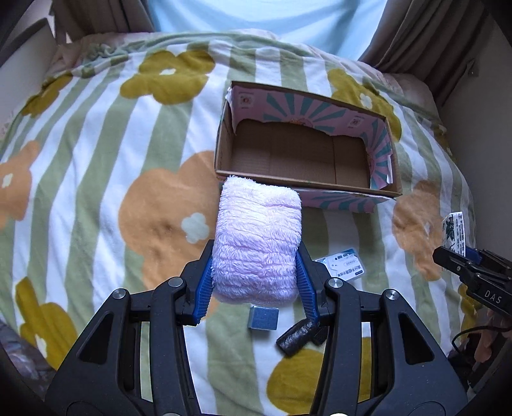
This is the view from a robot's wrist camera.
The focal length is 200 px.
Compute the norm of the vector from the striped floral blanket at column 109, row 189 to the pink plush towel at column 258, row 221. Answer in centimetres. 33.0
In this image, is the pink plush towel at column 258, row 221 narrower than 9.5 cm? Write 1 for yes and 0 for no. 1
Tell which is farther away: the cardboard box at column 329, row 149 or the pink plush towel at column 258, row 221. cardboard box
